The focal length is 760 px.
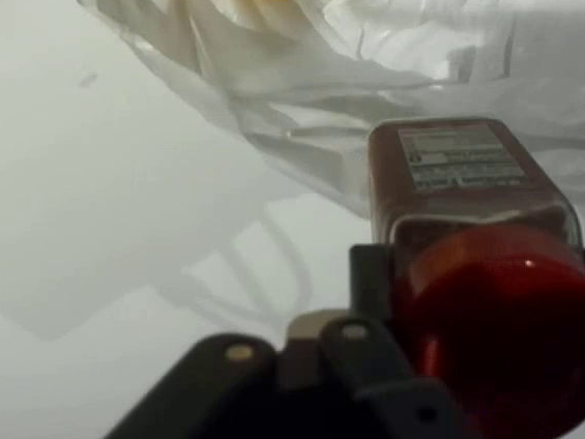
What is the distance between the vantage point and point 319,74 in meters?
0.295

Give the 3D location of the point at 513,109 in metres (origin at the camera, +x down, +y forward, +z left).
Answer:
(-0.045, 0.305, -0.091)

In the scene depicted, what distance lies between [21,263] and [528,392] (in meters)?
0.353

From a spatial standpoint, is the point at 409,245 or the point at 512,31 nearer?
the point at 409,245

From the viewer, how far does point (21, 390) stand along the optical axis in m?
0.509

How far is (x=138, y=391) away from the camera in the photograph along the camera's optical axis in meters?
0.492

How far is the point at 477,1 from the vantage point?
0.286m

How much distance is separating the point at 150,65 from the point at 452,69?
129mm

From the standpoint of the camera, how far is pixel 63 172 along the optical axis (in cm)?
38.8

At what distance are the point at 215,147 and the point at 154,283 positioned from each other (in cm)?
10.2

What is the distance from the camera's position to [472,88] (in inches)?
12.12

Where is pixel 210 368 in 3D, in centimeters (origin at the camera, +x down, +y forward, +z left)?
(2.2, 11.5, 1.2)

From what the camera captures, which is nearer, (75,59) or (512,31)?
(512,31)

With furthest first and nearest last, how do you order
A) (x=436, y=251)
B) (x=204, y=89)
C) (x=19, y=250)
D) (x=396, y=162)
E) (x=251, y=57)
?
(x=19, y=250)
(x=251, y=57)
(x=204, y=89)
(x=396, y=162)
(x=436, y=251)

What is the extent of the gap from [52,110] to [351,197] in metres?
0.175

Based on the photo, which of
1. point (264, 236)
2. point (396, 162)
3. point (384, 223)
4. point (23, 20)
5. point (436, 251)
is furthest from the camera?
point (264, 236)

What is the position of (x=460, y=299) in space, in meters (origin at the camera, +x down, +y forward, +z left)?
(0.014, 0.136, -0.030)

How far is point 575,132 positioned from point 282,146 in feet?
0.413

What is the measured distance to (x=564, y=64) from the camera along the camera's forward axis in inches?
11.59

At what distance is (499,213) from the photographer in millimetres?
152

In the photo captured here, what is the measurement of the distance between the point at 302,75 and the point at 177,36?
0.194ft

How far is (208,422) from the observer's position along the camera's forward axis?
10.3 centimetres

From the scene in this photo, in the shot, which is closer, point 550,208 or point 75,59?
point 550,208
